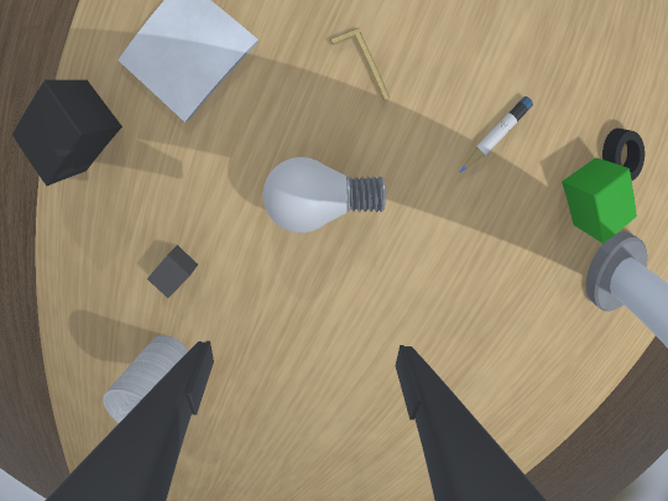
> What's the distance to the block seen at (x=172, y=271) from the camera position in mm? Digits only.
265
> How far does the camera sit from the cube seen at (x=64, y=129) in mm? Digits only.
178
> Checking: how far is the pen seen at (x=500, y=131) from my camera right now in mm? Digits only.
236
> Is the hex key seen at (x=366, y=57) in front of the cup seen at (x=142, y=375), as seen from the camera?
yes
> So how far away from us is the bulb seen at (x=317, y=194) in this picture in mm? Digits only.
214
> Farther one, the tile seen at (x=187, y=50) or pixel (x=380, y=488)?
pixel (x=380, y=488)
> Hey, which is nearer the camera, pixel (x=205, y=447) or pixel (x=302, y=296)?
pixel (x=302, y=296)
